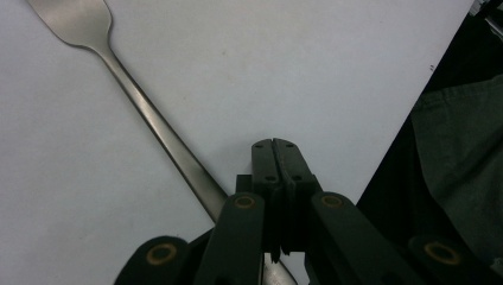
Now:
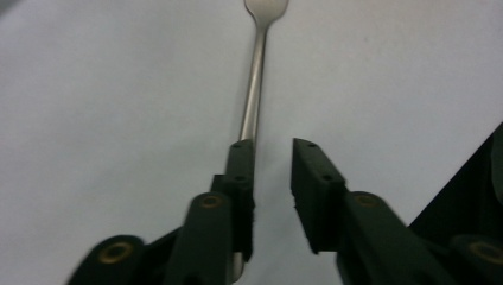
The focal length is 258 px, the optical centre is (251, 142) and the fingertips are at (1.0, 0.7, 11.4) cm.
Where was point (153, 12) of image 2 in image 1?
out of view
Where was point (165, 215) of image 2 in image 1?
out of view
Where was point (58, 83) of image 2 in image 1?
out of view
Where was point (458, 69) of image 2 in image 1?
[343, 73]
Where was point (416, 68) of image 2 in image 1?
[294, 79]
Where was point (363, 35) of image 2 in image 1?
[220, 48]
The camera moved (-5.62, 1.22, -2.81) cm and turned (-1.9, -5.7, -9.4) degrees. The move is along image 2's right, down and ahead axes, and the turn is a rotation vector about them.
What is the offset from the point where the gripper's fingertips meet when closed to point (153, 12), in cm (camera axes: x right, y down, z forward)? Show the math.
Match in image 1: out of view, so can't triangulate
Estimated depth ≈ 12.9 cm
Right of the camera = (x − centre x) × depth / focal length = (153 − 251) × 12.9 / 258 = -4.9 cm
Down from the camera = (y − centre y) × depth / focal length = (12 − 142) × 12.9 / 258 = -6.5 cm
From the fingertips = (right, down, depth) − fingertips = (-4.9, -6.5, 12.9) − (1.0, 0.7, 11.4) = (-5.9, -7.2, 1.5) cm
Between the fingers? no
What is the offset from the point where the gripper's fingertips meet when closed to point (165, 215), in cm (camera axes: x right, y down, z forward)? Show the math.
Match in image 1: out of view, so can't triangulate
Estimated depth ≈ 12.6 cm
Right of the camera = (x − centre x) × depth / focal length = (165 − 251) × 12.6 / 258 = -4.2 cm
Down from the camera = (y − centre y) × depth / focal length = (215 − 142) × 12.6 / 258 = 3.6 cm
From the fingertips = (right, down, depth) − fingertips = (-4.2, 3.6, 12.6) − (1.0, 0.7, 11.4) = (-5.2, 2.9, 1.2) cm
Between the fingers? no
